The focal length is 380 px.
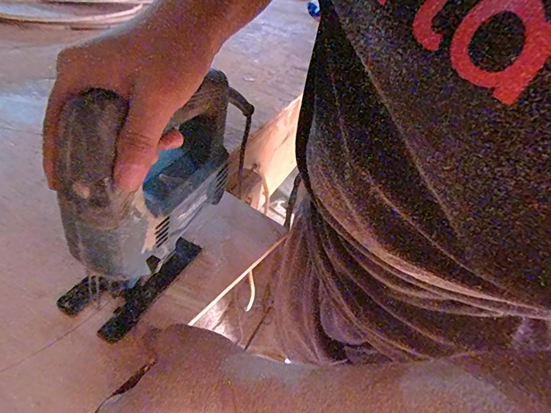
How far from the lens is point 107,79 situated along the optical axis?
9.45 inches

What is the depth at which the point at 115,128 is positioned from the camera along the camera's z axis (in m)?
0.234

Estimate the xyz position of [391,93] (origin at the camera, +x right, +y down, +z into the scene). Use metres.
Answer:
(0.091, -0.090, 0.315)

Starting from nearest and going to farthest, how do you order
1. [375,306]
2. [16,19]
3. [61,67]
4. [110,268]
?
[61,67] < [110,268] < [375,306] < [16,19]

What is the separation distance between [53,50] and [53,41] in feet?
0.151

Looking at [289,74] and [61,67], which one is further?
[289,74]

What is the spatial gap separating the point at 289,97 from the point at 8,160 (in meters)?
0.529

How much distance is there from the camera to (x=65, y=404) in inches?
10.82

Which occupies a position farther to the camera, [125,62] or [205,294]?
[205,294]

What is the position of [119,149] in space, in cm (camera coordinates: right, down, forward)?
(-9.9, -3.6, 23.6)

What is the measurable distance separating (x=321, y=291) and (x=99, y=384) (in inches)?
10.91

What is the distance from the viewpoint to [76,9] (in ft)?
2.993

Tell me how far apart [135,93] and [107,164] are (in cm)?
4.9

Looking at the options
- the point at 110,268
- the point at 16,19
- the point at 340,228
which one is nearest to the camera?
the point at 110,268

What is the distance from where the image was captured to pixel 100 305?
1.115 ft

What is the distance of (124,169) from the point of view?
9.39 inches

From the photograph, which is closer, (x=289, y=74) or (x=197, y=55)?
(x=197, y=55)

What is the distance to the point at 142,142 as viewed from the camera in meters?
0.240

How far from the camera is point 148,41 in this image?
247 millimetres

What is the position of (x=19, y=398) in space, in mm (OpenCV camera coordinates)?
(-189, 142, 269)

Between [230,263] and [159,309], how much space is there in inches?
3.67

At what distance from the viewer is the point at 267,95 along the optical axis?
79.2 cm

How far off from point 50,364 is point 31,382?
1.8 centimetres
